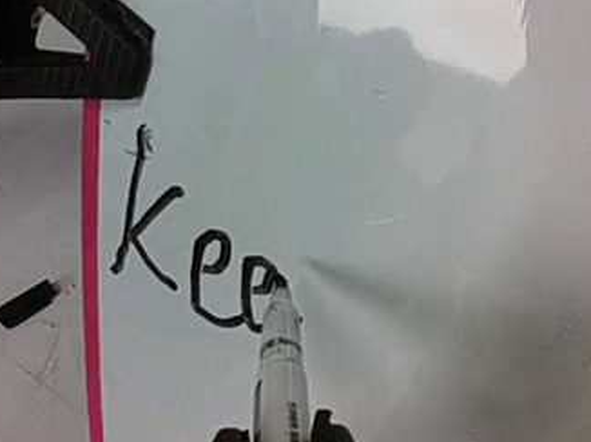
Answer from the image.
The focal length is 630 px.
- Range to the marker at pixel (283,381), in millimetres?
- about 112 millimetres
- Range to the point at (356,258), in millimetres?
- about 152 millimetres
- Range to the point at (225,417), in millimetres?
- about 189 millimetres
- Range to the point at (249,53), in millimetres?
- about 145 millimetres
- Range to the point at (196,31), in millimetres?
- about 149 millimetres
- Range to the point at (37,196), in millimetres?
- about 432 millimetres
